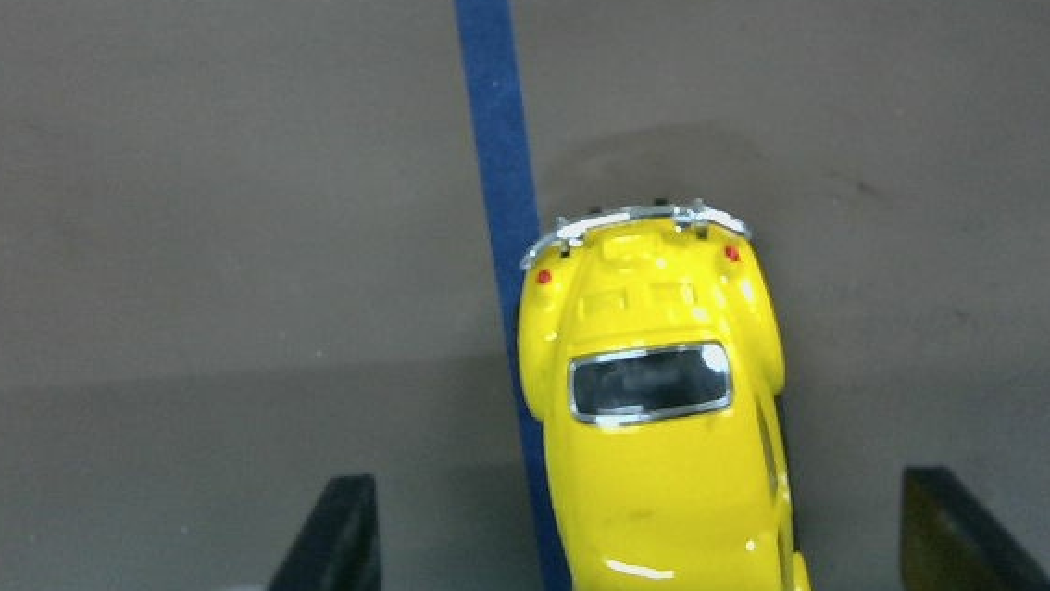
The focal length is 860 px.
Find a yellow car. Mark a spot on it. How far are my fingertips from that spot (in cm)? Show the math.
Where the fingertips would meet: at (633, 490), depth ≈ 16.0 cm
Yellow car: at (650, 356), depth ≈ 13.5 cm
Forward = object depth − fingertip depth = 13.5 − 16.0 = -2.5 cm
Right of the fingertips ≈ 0.1 cm
Down from the fingertips ≈ -3.0 cm
Straight-line distance = √(forward² + right² + down²) = √((-2.5)² + 0.1² + (-3.0)²) = 3.9 cm
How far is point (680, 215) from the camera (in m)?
0.156
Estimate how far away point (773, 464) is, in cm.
14.0
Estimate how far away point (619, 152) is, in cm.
16.2
